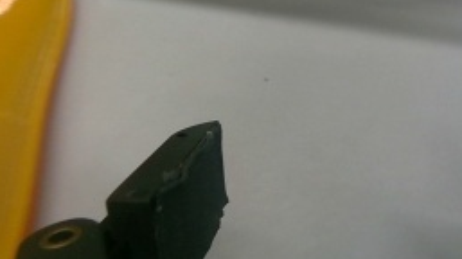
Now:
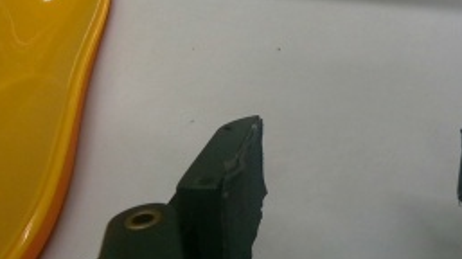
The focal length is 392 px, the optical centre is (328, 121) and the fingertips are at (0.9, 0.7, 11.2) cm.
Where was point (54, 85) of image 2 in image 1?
[10, 114]
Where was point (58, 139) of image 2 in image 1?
[18, 180]
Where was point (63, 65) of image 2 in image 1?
[20, 90]
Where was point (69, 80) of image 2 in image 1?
[24, 109]
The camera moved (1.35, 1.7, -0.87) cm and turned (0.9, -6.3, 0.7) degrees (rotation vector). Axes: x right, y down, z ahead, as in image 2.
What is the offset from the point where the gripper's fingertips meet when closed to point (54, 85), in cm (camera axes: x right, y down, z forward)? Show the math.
In image 1: (10, 114)
Lens distortion: small
With the camera's turn undone = (10, 114) rotated by (-0.9, 6.3, -0.7) degrees = (76, 124)
Shift in y = 124 − 85 = 39 px
Pixels from centre = 124 − 121 = 3 px
Depth = (focal length × move down − pixels from centre × move ahead) ÷ shift = (392 × 1.7 − 3 × (-0.87)) ÷ 39 = (666.4 − (-2.61)) ÷ 39 = 669.01 ÷ 39 = 17.2 cm
Right of the camera = (x − centre x) × depth ÷ focal length = (54 − 328) × 17.2 ÷ 392 = -12.0 cm
Down from the camera = (y − centre y) × depth ÷ focal length = (85 − 121) × 17.2 ÷ 392 = -1.6 cm
Offset = (right, down, depth) − fingertips = (-12.0, -1.6, 17.2) − (0.9, 0.7, 11.2) = (-12.9, -2.3, 6.0) cm
Between the fingers? no
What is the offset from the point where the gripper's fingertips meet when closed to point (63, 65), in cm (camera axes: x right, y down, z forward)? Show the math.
In image 1: (20, 90)
Lens distortion: small
With the camera's turn undone = (20, 90) rotated by (-0.9, 6.3, -0.7) degrees = (84, 101)
Shift in y = 101 − 65 = 36 px
Pixels from centre = 101 − 121 = -20 px
Depth = (focal length × move down − pixels from centre × move ahead) ÷ shift = (392 × 1.7 − (-20) × (-0.87)) ÷ 36 = (666.4 − 17.4) ÷ 36 = 649 ÷ 36 = 18.0 cm
Right of the camera = (x − centre x) × depth ÷ focal length = (63 − 328) × 18.0 ÷ 392 = -12.2 cm
Down from the camera = (y − centre y) × depth ÷ focal length = (65 − 121) × 18.0 ÷ 392 = -2.6 cm
Offset = (right, down, depth) − fingertips = (-12.2, -2.6, 18.0) − (0.9, 0.7, 11.2) = (-13.1, -3.3, 6.8) cm
Between the fingers? no
